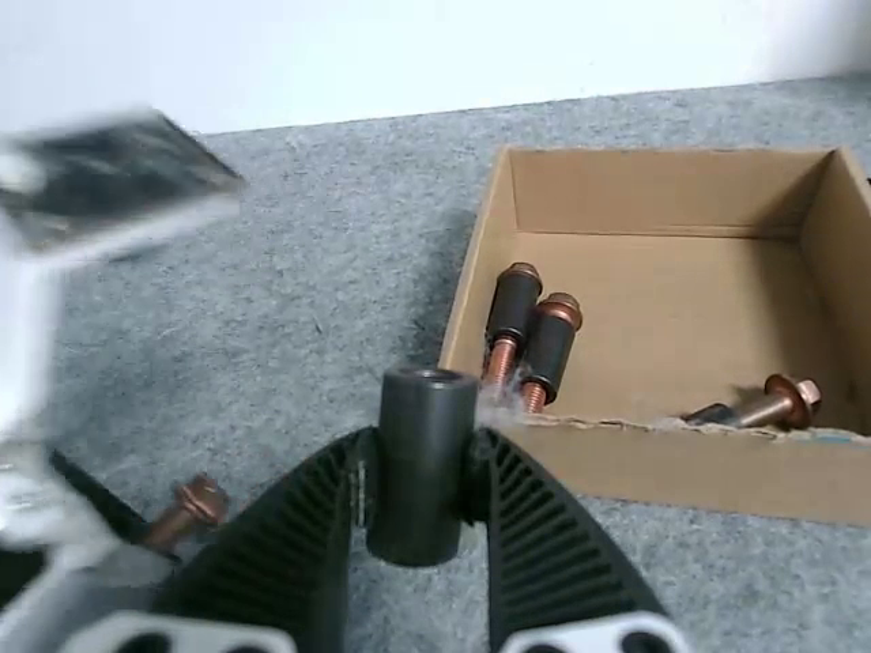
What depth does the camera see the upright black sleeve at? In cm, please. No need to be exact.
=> 12 cm
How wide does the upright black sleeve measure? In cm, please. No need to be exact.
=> 2 cm
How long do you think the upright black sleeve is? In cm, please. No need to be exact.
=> 4 cm
